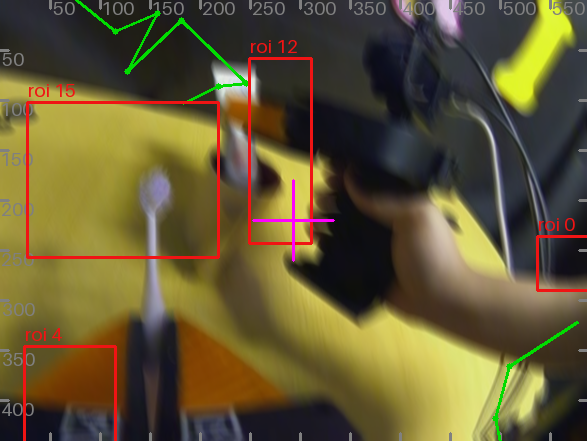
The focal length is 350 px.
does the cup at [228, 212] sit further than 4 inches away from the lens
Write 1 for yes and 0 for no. 1
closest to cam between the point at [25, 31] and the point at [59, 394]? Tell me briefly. Going with the point at [59, 394].
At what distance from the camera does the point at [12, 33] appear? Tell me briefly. Roughly 12.5 inches.
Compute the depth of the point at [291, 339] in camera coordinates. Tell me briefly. 12.5 inches from the camera.
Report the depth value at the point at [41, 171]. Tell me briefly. About 12.3 inches.
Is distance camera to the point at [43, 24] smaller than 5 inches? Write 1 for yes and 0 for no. 0
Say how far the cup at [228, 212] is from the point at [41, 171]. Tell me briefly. About 9.5 inches apart.
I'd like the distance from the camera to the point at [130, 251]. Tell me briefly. The camera is 11.9 inches from the point at [130, 251].
